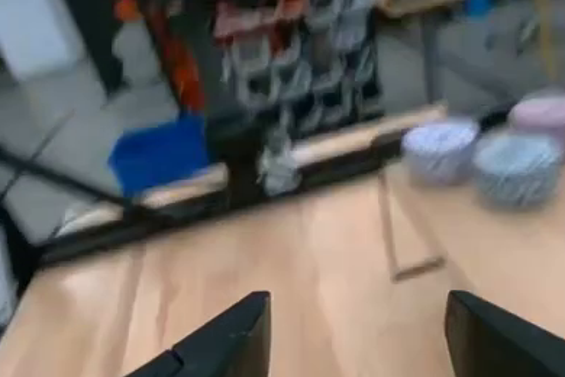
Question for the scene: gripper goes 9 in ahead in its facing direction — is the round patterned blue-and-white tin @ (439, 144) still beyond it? yep
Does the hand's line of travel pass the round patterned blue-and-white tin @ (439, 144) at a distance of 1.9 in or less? nope
